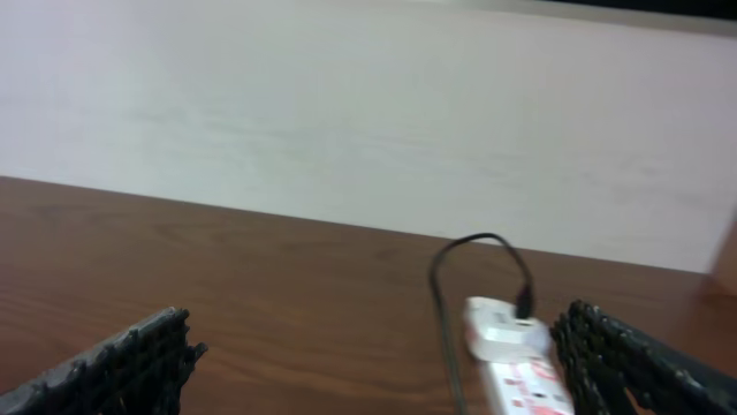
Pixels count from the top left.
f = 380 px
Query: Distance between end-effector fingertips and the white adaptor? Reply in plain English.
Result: From the end effector fingertips to the white adaptor it is 29.5 cm.
